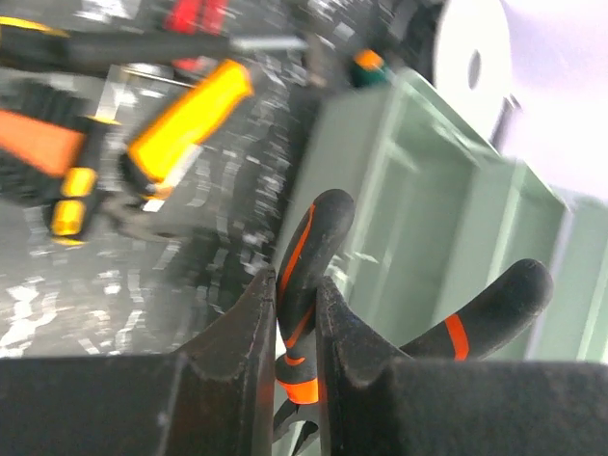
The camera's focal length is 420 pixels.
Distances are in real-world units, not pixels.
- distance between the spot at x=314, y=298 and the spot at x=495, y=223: 33 centimeters
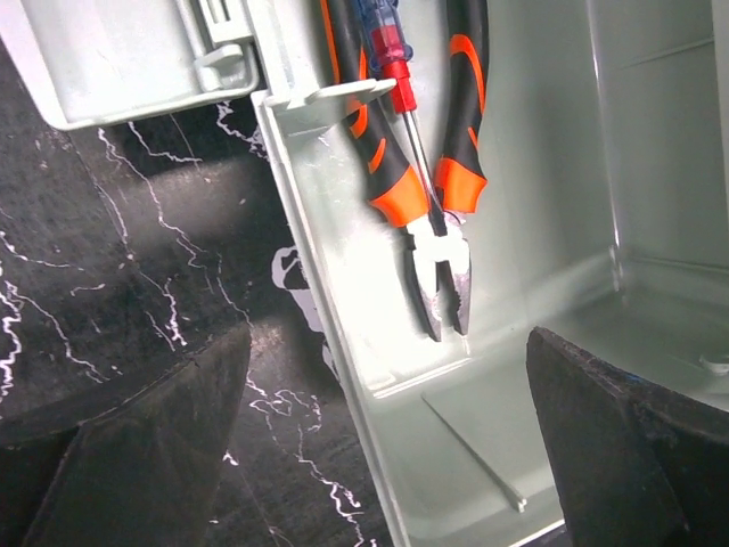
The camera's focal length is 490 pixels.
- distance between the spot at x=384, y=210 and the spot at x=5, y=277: 16 centimeters
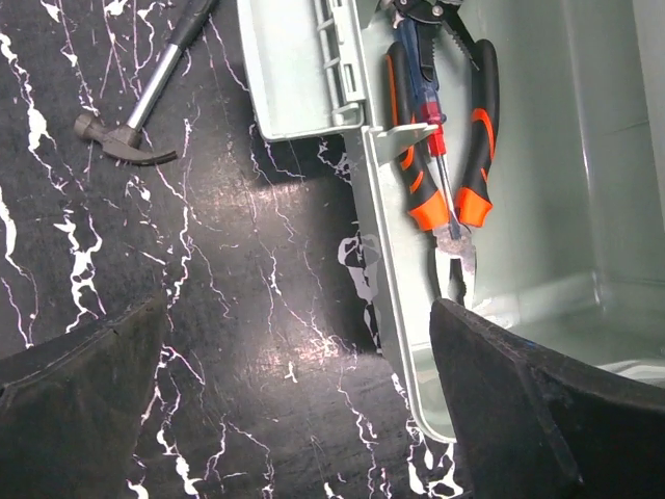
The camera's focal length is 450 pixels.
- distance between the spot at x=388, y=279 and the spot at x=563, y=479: 16 centimeters
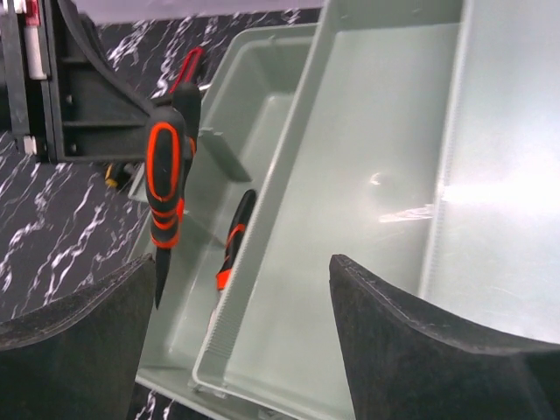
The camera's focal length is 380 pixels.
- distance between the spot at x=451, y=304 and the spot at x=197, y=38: 65 centimeters
